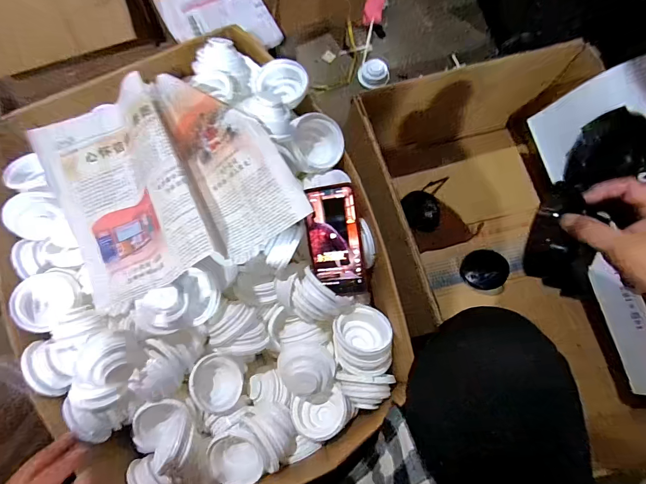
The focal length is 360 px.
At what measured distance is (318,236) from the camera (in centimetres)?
52.6

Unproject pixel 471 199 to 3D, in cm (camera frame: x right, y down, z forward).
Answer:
(36.9, -10.6, 96.5)

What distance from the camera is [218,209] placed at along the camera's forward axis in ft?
1.58

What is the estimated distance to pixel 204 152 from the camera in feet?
1.58

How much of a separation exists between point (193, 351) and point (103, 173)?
284 mm

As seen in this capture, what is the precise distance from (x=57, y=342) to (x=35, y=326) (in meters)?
0.07

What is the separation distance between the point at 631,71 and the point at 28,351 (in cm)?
108.4

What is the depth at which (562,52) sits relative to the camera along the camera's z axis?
0.79 meters

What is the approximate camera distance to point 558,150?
2.816 ft

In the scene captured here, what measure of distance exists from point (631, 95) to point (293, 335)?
75.0 centimetres

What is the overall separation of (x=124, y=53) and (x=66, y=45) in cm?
15.8

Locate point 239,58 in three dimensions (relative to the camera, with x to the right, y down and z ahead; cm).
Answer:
(-13.1, -28.1, 55.1)

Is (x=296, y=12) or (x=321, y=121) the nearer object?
(x=321, y=121)

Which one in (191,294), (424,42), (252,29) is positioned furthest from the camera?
(424,42)

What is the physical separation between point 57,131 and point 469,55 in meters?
1.11

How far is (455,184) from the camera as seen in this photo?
96.0cm

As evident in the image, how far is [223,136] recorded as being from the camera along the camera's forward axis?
462mm

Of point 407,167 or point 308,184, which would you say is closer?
point 308,184

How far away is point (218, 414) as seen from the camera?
528 mm

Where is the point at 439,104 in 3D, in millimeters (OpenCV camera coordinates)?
(273, -327, 916)

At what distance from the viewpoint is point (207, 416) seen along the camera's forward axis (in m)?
0.53

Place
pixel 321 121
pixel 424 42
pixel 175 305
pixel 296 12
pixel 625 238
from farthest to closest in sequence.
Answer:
pixel 424 42 > pixel 296 12 > pixel 321 121 > pixel 175 305 > pixel 625 238

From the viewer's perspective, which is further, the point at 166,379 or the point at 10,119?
the point at 10,119
